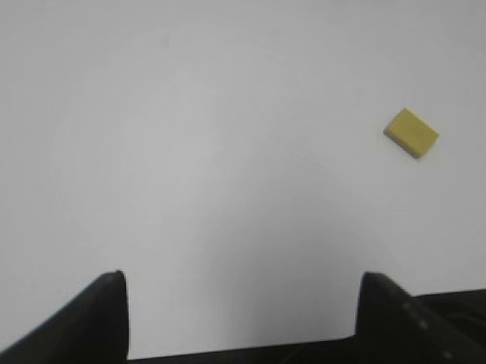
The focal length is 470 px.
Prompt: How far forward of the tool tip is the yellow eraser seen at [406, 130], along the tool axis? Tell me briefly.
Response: That'd be 231mm.

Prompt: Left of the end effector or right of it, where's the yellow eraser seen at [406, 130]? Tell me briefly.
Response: Right.

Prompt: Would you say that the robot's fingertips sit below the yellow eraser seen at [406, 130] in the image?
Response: Yes.

